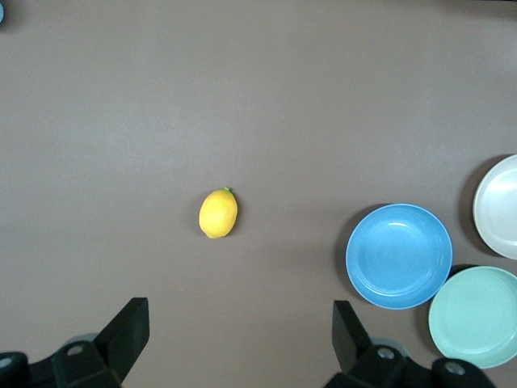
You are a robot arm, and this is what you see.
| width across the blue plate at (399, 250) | 195 mm |
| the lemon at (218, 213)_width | 64 mm |
